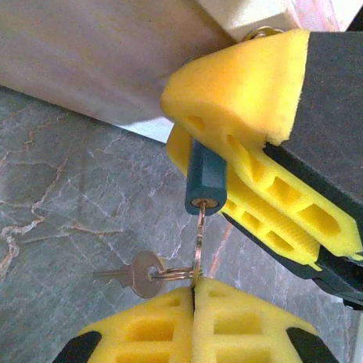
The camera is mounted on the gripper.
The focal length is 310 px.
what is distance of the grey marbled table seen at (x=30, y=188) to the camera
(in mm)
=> 108mm
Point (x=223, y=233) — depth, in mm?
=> 188mm
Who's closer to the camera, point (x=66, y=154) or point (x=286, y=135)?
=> Point (x=286, y=135)
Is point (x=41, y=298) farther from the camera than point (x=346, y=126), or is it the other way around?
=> Point (x=41, y=298)
